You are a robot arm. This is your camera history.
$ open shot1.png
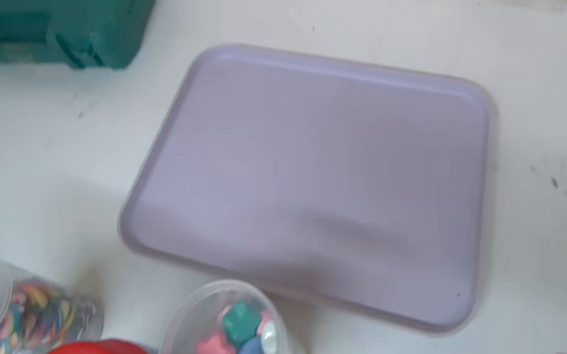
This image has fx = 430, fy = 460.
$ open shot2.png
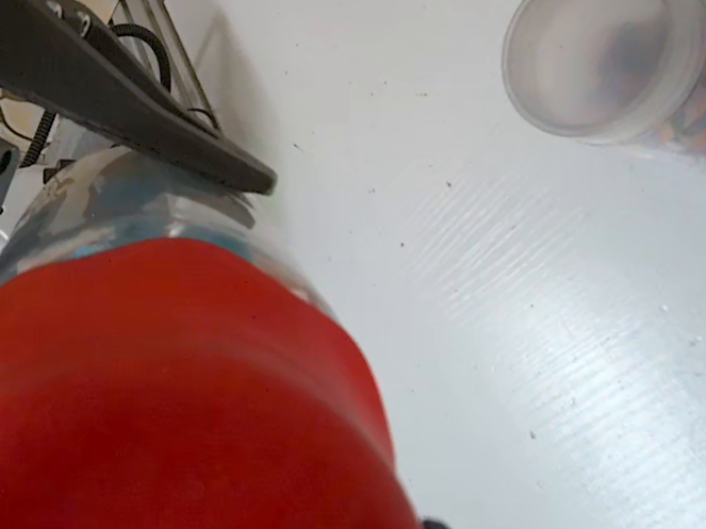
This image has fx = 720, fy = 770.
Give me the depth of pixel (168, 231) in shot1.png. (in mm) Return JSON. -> {"estimate_mm": 399}
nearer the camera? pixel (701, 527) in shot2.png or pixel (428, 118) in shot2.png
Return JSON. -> {"estimate": "pixel (701, 527) in shot2.png"}
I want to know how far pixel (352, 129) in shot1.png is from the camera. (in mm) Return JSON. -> {"estimate_mm": 409}
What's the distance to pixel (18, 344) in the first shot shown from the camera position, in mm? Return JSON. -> {"estimate_mm": 294}
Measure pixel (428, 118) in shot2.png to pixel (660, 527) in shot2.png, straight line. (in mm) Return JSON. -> {"estimate_mm": 209}
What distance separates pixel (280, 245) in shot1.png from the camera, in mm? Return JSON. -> {"estimate_mm": 372}
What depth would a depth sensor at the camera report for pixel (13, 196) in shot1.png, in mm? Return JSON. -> {"estimate_mm": 451}
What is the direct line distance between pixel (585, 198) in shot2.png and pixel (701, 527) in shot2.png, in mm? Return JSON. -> {"estimate_mm": 130}
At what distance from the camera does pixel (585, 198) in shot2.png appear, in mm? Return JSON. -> {"estimate_mm": 382}
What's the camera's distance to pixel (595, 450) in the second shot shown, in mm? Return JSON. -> {"estimate_mm": 377}
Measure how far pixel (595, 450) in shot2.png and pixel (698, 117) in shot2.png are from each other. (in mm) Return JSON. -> {"estimate_mm": 161}
